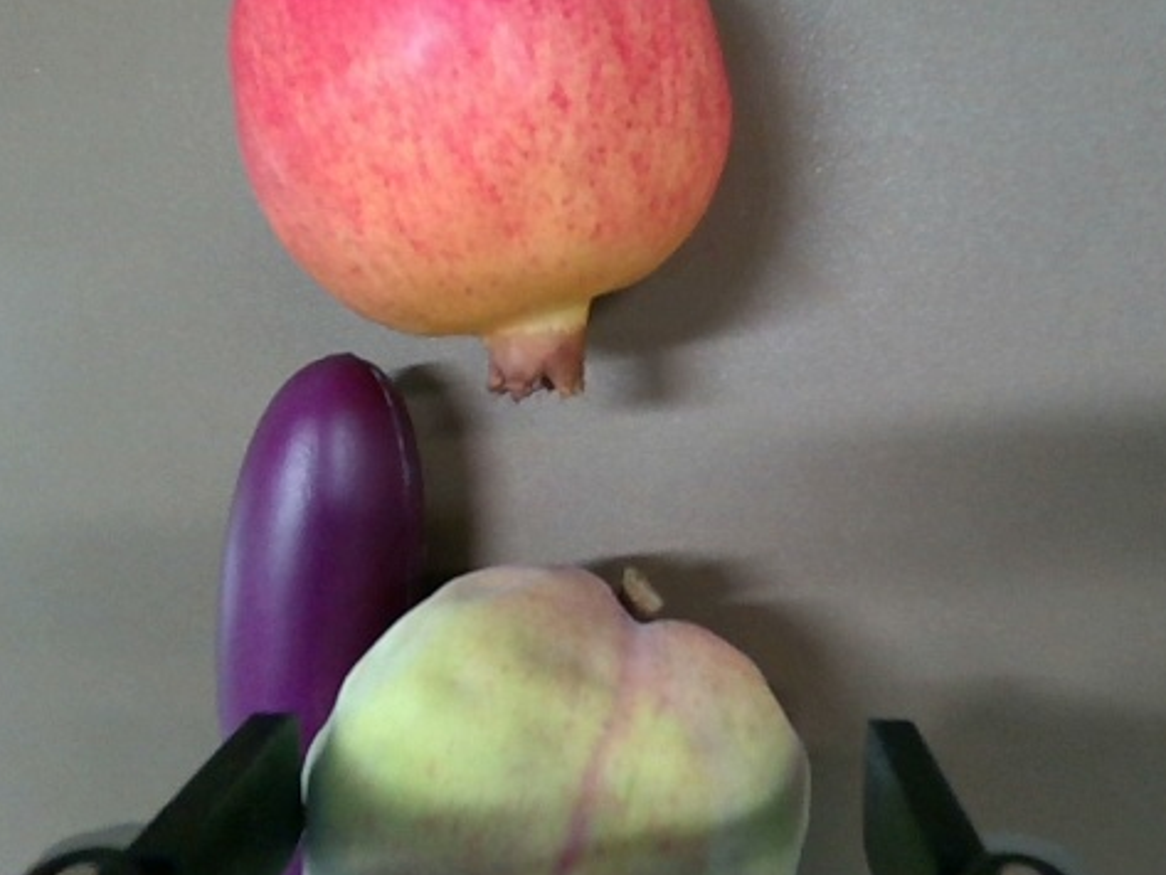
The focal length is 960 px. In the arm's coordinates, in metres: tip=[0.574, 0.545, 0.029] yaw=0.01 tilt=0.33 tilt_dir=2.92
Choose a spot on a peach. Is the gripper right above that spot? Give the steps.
Peach: at (553, 785)
Going straight down, the gripper lands at: (594, 740)
Gap right in the picture ≈ 0.008 m (measured in the arm's xy plane; from this camera angle, the point appears left of the landing spot)
Gap up in the picture ≈ 0.008 m (measured in the arm's xy plane; from this camera angle, the point appears below the landing spot)
Picture right, in the arm's axes = (cos(yaw), sin(yaw)) = (cos(0.01), sin(0.01)) = (1.000, 0.010)
Picture up, in the arm's axes = (-sin(yaw), cos(yaw)) = (-0.010, 1.000)
Move = gap right × picture right + gap up × picture up = 0.008 × (1.000, 0.010) + 0.008 × (-0.010, 1.000) = (0.008, 0.008) m
Goal = tip + move = (0.574, 0.545) + (0.008, 0.008) = (0.582, 0.553) m
Length of the move = √(0.008² + 0.008²) = 0.011 m
Lined up (within 0.02 m)? 0.011 < 0.02, so yes
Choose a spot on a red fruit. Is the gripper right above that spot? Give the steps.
Red fruit: at (479, 72)
Going straight down, the gripper lands at: (594, 740)
Gap right in the picture ≈ 0.003 m
Gap up in the picture ≈ 0.102 m
Picture right, in the arm's axes = (cos(yaw), sin(yaw)) = (cos(0.01), sin(0.01)) = (1.000, 0.010)
Picture up, in the arm's axes = (-sin(yaw), cos(yaw)) = (-0.010, 1.000)
Move = gap right × picture right + gap up × picture up = 0.003 × (1.000, 0.010) + 0.102 × (-0.010, 1.000) = (0.002, 0.102) m
Goal = tip + move = (0.574, 0.545) + (0.002, 0.102) = (0.576, 0.647) m
Length of the move = √(0.002² + 0.102²) = 0.102 m
Lined up (within 0.02 m)? 0.102 ≥ 0.02, so no
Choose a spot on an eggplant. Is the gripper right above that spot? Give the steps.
Eggplant: at (319, 536)
Going straight down, the gripper lands at: (594, 740)
Gap right in the picture ≈ -0.047 m
Gap up in the picture ≈ 0.035 m
Picture right, in the arm's axes = (cos(yaw), sin(yaw)) = (cos(0.01), sin(0.01)) = (1.000, 0.010)
Picture up, in the arm's axes = (-sin(yaw), cos(yaw)) = (-0.010, 1.000)
Move = gap right × picture right + gap up × picture up = -0.047 × (1.000, 0.010) + 0.035 × (-0.010, 1.000) = (-0.047, 0.035) m
Goal = tip + move = (0.574, 0.545) + (-0.047, 0.035) = (0.527, 0.580) m
Length of the move = √((-0.047)² + 0.035²) = 0.059 m
Lined up (within 0.02 m)? 0.059 ≥ 0.02, so no
